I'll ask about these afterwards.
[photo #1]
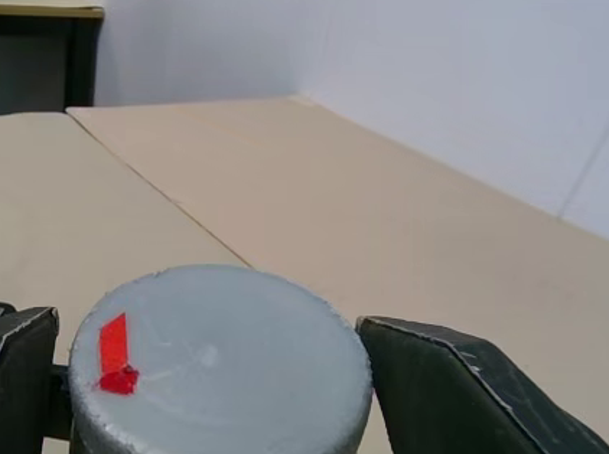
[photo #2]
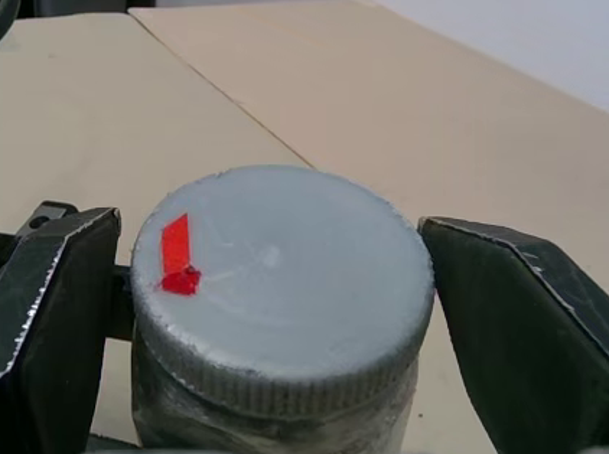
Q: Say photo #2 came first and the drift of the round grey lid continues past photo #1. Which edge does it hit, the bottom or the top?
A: The bottom
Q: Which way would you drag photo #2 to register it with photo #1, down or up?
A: Down
